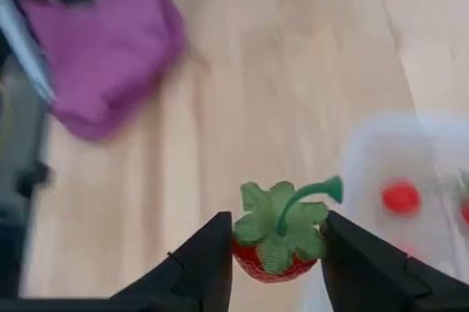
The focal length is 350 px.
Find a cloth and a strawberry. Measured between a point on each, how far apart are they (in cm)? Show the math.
Cloth: at (112, 39), depth ≈ 41.9 cm
Strawberry: at (277, 239), depth ≈ 9.4 cm
Offset in the image plane ≈ 23.6 cm
Depth offset = 41.9 - 9.4 = 32.5 cm
Distance = sqrt(offset in the image plane^2 + depth offset^2) = sqrt(23.6^2 + 32.5^2) = 40.2 cm
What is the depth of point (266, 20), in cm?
37.1
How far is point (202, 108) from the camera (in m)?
0.365
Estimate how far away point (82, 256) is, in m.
0.364
